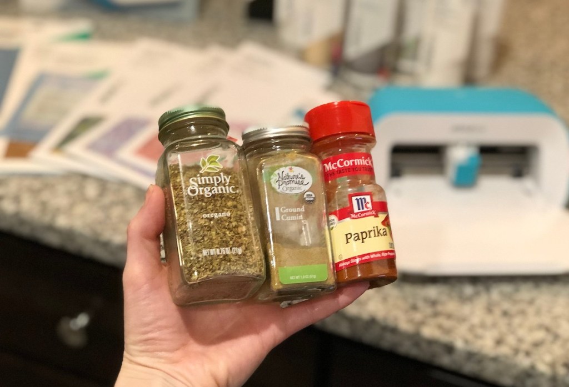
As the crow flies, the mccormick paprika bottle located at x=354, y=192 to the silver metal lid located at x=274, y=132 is 2.2in.
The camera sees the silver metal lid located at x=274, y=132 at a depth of 17.5in.
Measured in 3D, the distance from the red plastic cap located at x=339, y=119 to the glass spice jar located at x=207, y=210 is 3.6in.
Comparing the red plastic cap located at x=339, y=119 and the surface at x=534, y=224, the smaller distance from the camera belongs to the red plastic cap located at x=339, y=119.
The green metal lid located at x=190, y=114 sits 17.3in from the camera.
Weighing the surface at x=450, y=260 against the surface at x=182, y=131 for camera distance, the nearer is the surface at x=182, y=131.
